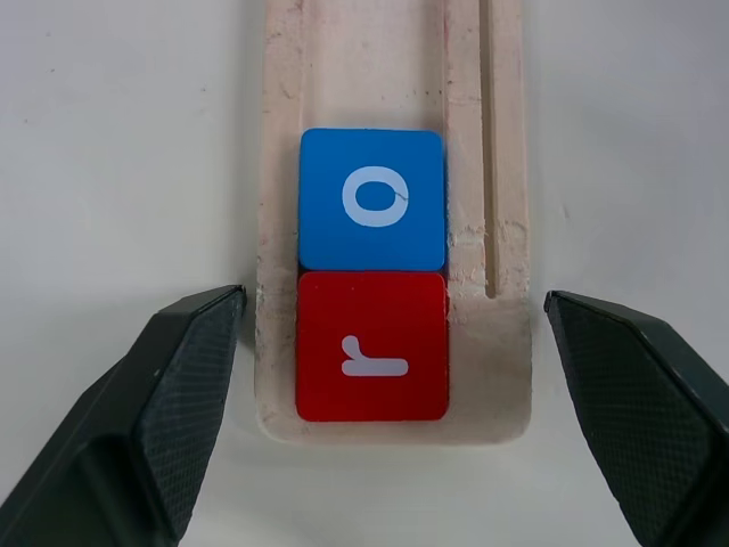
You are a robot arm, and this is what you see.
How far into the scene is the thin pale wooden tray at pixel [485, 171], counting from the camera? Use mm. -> I'd say 106 mm.
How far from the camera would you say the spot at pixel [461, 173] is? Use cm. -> Approximately 10.3 cm.
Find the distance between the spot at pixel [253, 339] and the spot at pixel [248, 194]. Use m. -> approx 0.037 m
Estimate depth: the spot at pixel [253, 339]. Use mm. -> Close to 111 mm.
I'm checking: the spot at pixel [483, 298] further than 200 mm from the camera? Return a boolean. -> False
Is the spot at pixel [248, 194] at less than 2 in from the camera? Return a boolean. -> False
